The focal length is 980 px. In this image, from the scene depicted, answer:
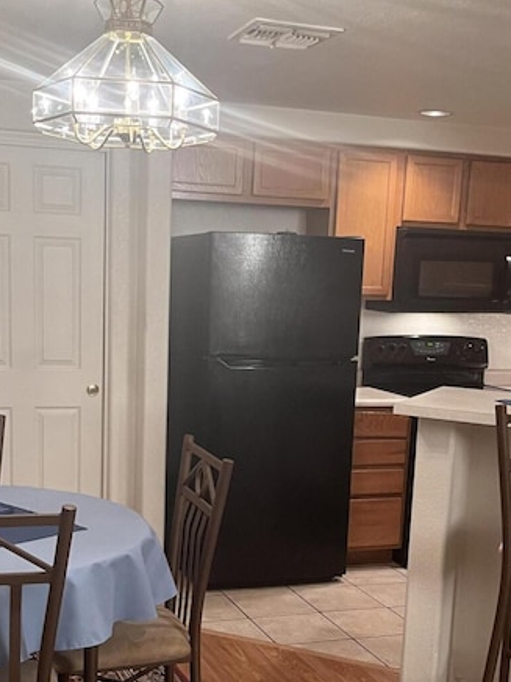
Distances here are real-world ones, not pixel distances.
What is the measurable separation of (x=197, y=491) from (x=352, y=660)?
4.14 ft

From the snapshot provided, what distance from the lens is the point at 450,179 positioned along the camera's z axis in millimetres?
5291

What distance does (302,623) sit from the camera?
4143 mm

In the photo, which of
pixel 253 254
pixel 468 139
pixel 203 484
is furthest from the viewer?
pixel 468 139

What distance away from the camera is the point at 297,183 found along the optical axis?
4935mm

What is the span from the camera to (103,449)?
15.0 ft

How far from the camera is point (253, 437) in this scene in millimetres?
4450

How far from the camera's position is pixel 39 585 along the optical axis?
89.6 inches

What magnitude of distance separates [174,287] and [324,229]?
0.89m

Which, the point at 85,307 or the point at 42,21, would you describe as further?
the point at 85,307

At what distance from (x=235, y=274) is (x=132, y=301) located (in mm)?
539

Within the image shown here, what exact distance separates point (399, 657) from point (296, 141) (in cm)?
253

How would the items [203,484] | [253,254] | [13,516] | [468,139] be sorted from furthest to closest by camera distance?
1. [468,139]
2. [253,254]
3. [203,484]
4. [13,516]

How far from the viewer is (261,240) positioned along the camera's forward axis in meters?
4.41

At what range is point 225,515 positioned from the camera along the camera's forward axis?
4.43 meters

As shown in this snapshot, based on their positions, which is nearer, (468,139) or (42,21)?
(42,21)

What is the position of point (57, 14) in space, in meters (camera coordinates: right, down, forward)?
(-0.62, -1.00, 3.18)

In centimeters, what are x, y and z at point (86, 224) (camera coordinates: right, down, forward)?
(-77, -52, 453)

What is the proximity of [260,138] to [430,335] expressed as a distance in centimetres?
145

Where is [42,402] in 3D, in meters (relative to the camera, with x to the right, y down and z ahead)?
(-0.98, 0.28, 4.48)

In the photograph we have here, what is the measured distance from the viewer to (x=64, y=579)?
2.10 meters

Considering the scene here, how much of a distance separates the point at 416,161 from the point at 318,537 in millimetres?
1994

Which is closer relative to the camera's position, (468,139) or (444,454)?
(444,454)
